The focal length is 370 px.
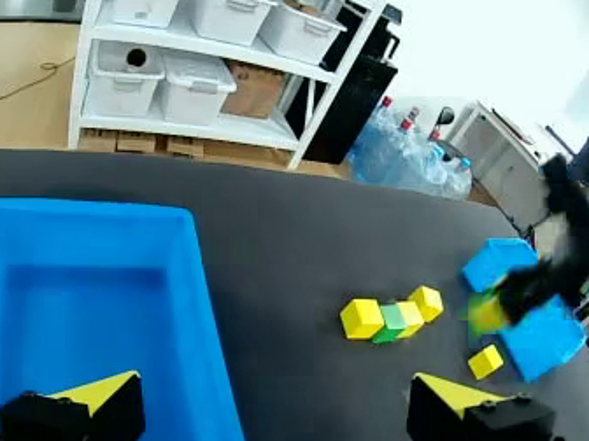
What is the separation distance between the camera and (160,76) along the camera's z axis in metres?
1.299

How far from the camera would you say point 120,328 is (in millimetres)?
260

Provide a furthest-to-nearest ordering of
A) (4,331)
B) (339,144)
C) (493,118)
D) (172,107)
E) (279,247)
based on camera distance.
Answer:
(493,118)
(339,144)
(172,107)
(279,247)
(4,331)

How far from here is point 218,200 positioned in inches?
16.54

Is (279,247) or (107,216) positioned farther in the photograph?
(279,247)

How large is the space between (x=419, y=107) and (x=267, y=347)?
8.007ft

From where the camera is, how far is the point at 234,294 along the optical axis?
0.337 metres

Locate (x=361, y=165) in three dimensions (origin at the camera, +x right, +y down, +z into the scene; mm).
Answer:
(384, -316, 2068)

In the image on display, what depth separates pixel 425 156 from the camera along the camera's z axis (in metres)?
1.822

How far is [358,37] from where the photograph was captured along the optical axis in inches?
58.21

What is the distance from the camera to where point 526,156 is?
192.3cm

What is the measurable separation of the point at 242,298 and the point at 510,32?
2743mm

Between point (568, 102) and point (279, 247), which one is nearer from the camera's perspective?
point (279, 247)

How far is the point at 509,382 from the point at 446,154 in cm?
178.7

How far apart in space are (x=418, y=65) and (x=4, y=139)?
91.24 inches

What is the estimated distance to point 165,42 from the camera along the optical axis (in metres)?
1.213

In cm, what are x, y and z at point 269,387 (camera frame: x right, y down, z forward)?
(-2.0, 13.9, 28.4)

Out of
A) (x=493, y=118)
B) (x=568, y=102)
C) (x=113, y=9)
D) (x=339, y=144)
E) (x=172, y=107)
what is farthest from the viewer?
(x=568, y=102)

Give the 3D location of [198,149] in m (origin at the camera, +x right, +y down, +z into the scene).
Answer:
(-0.436, -0.331, 1.642)

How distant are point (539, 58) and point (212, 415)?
316.8 centimetres

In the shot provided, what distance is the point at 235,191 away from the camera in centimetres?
44.4

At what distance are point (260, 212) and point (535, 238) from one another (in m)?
1.812

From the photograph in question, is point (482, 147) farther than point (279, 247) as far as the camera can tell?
Yes
